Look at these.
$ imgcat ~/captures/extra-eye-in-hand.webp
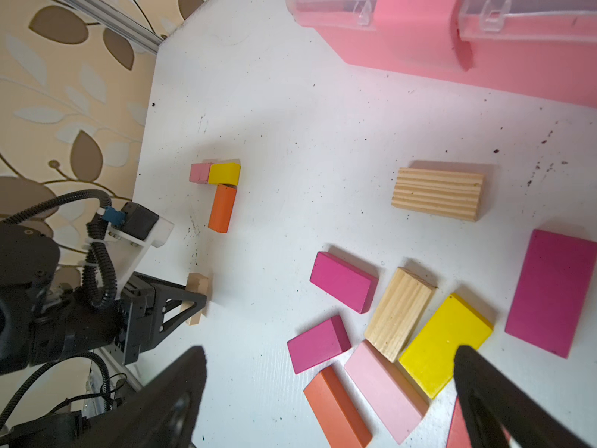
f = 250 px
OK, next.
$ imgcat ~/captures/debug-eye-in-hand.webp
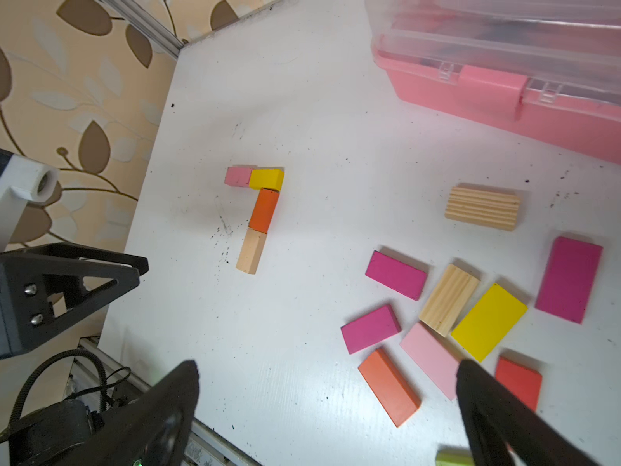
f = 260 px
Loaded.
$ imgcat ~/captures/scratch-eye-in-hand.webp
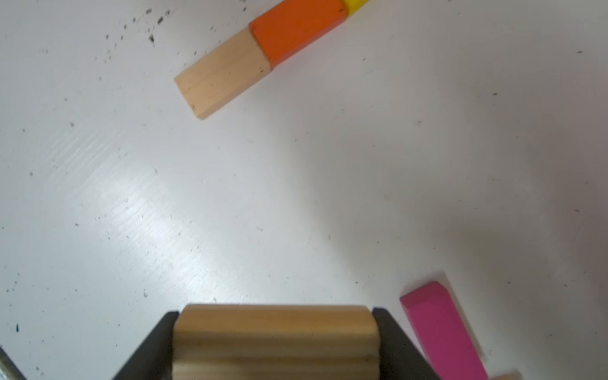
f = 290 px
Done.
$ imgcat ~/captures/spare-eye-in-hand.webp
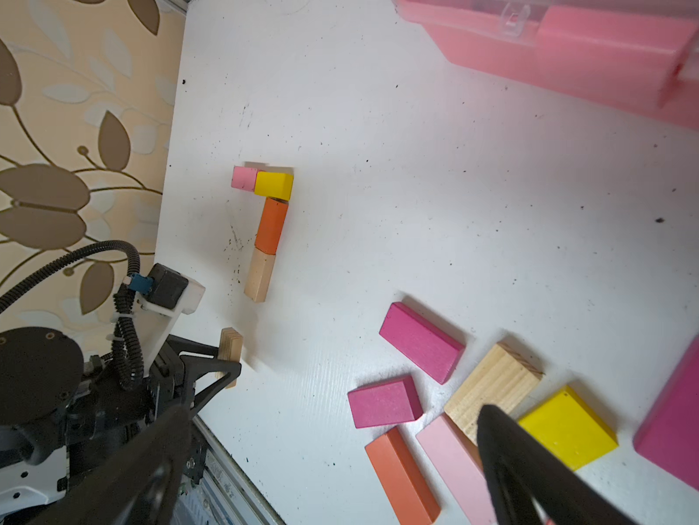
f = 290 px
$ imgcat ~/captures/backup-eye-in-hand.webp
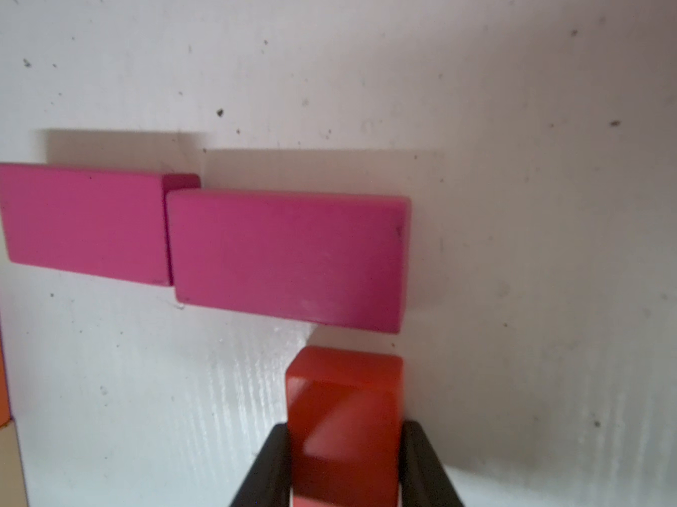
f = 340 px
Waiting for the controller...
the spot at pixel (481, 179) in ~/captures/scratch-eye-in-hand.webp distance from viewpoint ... 22.6 cm
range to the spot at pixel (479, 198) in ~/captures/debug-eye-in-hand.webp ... 24.6 cm
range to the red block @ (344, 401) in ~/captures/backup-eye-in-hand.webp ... 8.5 cm
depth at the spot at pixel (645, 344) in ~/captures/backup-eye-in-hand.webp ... 8.0 cm
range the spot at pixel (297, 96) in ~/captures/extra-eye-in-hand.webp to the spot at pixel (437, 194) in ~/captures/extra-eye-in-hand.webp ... 20.7 cm
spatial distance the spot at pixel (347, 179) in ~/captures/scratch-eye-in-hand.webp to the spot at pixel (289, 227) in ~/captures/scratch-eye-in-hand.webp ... 5.2 cm
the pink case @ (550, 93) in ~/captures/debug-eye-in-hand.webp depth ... 17.8 cm
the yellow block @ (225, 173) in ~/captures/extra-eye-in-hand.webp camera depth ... 36.3 cm
